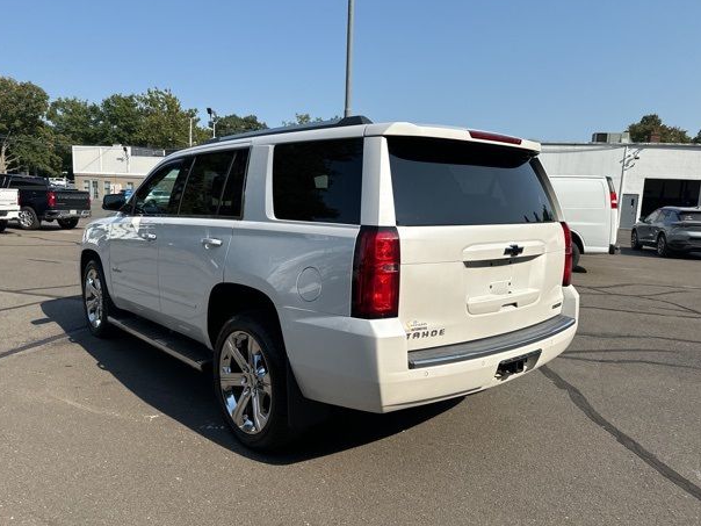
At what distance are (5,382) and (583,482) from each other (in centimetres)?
445

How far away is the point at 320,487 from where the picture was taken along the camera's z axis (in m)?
3.08

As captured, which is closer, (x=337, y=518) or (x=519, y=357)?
(x=337, y=518)

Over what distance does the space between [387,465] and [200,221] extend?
2143 mm

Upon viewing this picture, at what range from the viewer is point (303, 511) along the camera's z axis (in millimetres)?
2839

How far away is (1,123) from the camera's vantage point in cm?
5877

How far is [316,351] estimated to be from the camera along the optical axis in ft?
9.65

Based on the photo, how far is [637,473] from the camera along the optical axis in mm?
3313

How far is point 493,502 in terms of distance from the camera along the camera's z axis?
9.73ft

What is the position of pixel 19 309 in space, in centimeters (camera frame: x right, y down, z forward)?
(-434, 61, 708)

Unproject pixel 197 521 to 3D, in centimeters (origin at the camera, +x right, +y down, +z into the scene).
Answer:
(-77, 131, 274)

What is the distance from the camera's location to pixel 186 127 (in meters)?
68.7

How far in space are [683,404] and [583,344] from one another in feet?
5.87

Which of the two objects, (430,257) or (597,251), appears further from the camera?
(597,251)

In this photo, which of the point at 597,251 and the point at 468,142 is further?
the point at 597,251

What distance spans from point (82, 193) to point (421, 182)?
1996 cm

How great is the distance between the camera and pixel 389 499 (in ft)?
9.72

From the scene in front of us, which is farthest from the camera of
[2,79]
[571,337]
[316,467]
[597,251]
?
[2,79]

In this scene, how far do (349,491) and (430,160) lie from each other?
1.92 metres

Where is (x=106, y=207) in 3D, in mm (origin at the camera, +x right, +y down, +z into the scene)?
(-2744, -625, 6096)

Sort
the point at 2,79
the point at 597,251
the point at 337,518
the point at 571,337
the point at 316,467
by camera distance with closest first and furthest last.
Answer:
the point at 337,518, the point at 316,467, the point at 571,337, the point at 597,251, the point at 2,79

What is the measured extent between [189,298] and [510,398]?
2.67 meters

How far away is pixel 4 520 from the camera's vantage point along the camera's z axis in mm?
2684
